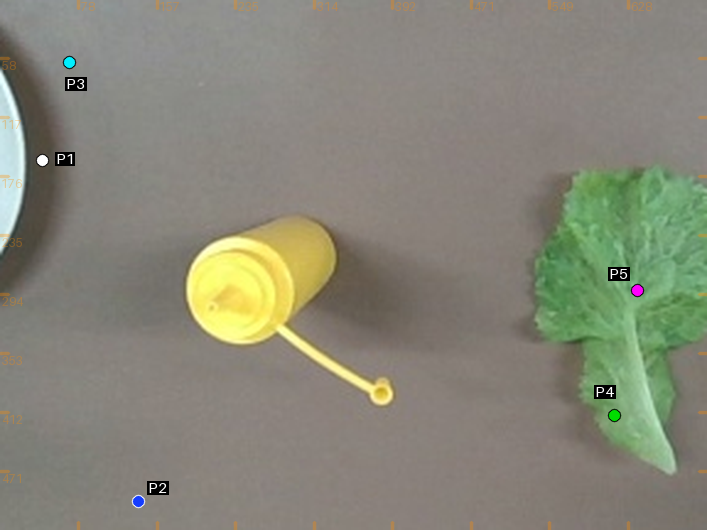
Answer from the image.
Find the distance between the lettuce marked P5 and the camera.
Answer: 51.7 cm
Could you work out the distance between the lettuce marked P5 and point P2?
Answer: 32.9 cm
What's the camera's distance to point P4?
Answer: 52.2 cm
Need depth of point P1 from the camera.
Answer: 57.6 cm
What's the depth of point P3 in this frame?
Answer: 56.5 cm
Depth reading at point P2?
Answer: 59.9 cm
